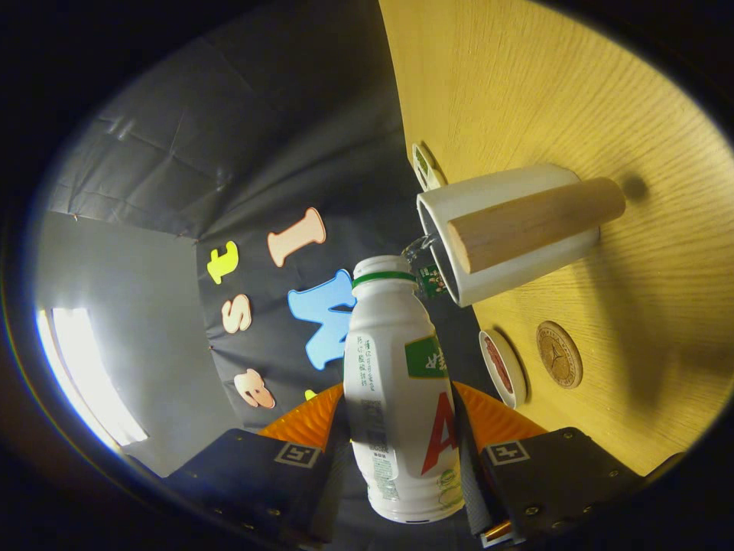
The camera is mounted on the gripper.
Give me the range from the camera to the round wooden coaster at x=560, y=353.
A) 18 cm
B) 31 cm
A) 18 cm
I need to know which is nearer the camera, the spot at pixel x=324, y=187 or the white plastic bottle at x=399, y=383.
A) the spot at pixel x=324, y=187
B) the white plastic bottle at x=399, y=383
B) the white plastic bottle at x=399, y=383
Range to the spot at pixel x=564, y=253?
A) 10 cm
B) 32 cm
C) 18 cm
A) 10 cm
